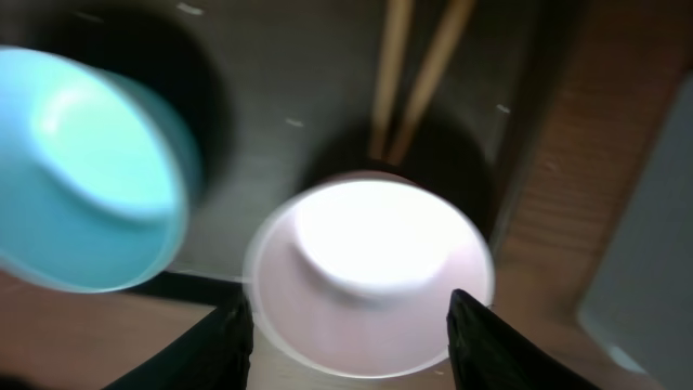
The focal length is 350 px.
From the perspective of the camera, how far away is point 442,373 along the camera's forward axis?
0.259m

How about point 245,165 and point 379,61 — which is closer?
point 379,61

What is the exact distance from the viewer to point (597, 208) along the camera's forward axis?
205 mm

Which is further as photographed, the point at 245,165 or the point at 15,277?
the point at 15,277

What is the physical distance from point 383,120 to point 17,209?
0.208 meters

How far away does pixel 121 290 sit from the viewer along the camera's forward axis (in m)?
0.245

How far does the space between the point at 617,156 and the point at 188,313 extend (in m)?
0.289

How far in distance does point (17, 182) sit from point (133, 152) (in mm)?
62

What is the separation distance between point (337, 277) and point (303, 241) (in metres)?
0.033

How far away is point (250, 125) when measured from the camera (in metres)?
0.196

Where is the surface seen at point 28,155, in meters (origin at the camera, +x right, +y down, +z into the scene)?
(-0.173, -0.021, 0.191)

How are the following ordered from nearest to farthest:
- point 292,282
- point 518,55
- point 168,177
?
point 518,55
point 168,177
point 292,282

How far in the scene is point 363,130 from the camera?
0.193 metres

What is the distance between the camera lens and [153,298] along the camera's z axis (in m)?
0.246

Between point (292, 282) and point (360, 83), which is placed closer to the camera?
point (360, 83)

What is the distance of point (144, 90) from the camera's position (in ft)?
0.603

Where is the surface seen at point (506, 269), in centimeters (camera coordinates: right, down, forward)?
(10.4, 4.8, 22.3)

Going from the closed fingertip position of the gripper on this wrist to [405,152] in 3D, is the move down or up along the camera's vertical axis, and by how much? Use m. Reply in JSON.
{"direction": "up", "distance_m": 0.058}

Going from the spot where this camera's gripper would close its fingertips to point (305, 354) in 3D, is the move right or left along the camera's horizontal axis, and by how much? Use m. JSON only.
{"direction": "left", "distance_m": 0.022}

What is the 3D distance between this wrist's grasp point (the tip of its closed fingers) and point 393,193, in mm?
116

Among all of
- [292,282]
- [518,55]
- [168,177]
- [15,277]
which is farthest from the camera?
[15,277]

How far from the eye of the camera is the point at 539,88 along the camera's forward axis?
181 mm

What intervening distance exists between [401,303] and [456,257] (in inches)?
1.77

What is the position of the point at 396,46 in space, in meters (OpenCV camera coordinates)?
(0.027, -0.074, 0.176)

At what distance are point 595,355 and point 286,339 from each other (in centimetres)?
21.7

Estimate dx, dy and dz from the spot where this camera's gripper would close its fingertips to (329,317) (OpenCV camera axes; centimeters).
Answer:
(-0.8, 4.4, 12.6)

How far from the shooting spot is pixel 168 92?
192 millimetres
